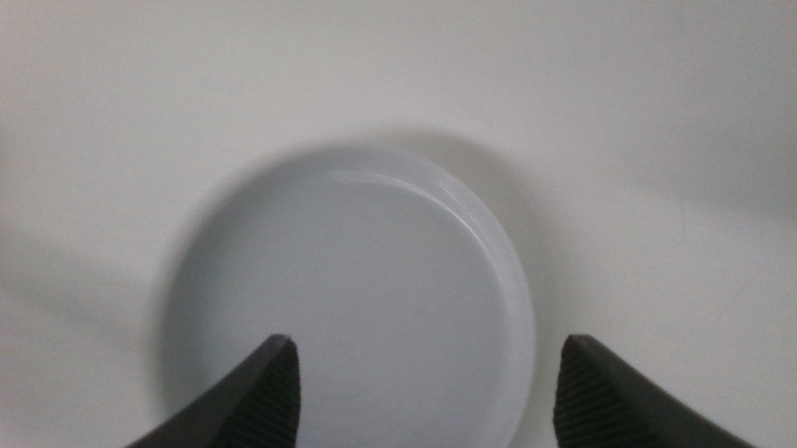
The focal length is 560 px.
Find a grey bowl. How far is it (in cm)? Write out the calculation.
Position in the image: (348, 299)
Edges: (169, 296), (529, 296)
Size in pixels = 529 - 169 = 360 px
Physical size: about 17.8 cm
Depth = focal length * physical size / size in pixels = 560 * 17.8 / 360 = 27.7 cm
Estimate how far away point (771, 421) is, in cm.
21.1
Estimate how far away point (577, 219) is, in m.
0.253
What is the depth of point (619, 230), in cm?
24.7
